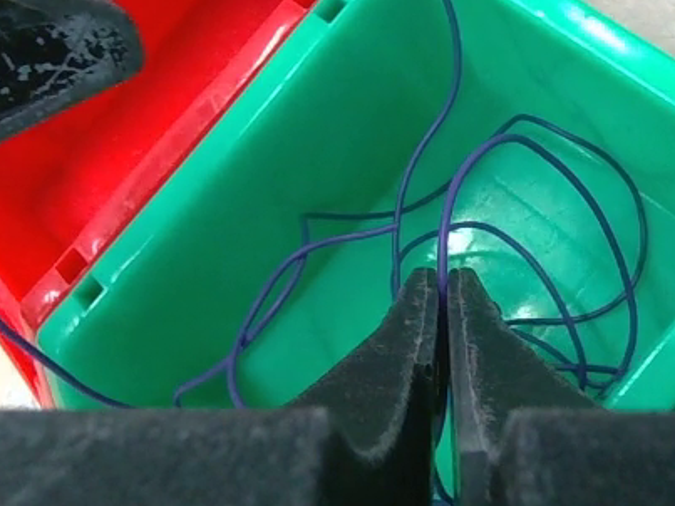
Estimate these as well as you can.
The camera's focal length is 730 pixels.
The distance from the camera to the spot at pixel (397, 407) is three inches.
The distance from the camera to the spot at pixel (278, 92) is seven inches.
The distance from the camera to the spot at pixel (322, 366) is nine inches.
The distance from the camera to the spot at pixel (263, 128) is seven inches.
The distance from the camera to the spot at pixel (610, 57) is six inches.
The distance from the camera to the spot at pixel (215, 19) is eleven inches.
